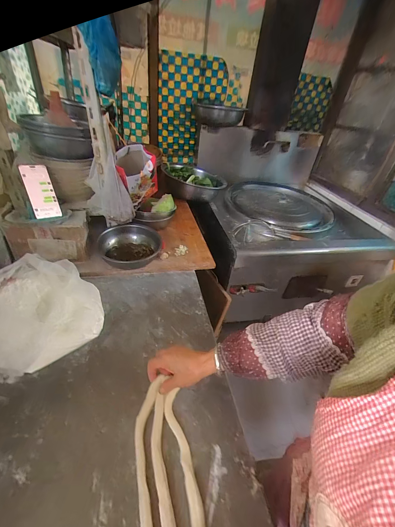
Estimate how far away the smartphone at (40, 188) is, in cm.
71.4
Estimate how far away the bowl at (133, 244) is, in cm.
83.3
